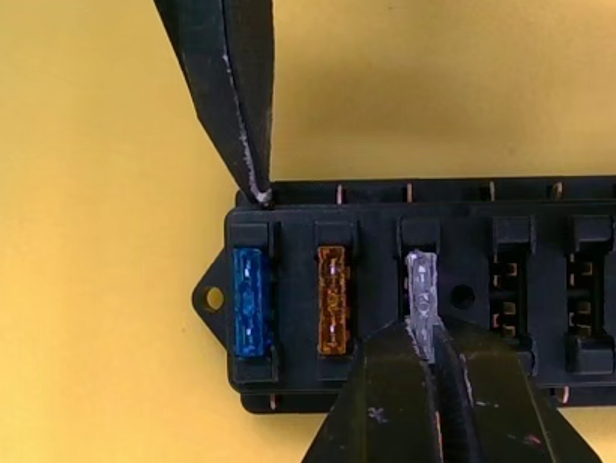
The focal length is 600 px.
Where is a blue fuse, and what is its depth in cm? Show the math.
Position in the image: (248, 263)
Opposite edges: (250, 248), (253, 356)
Apparent span = sqrt((253 - 250)^2 + (356 - 248)^2) = 108 px
Real span ≈ 2.0 cm
Distance = focal length * real span / apparent span = 600 * 2.0 / 108 = 11.1 cm
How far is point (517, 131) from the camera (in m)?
0.143
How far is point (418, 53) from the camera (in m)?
0.144
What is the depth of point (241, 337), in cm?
11.1
